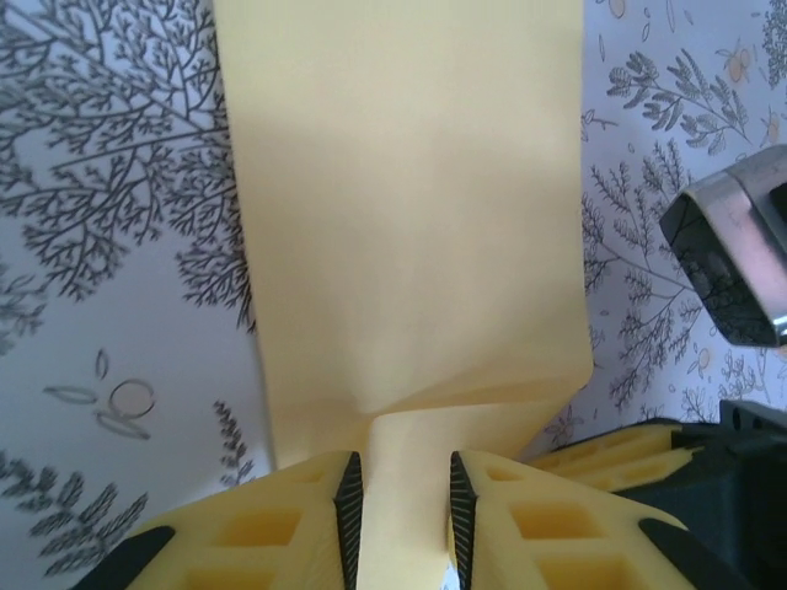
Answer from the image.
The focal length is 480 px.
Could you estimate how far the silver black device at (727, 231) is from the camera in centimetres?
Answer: 10.3 cm.
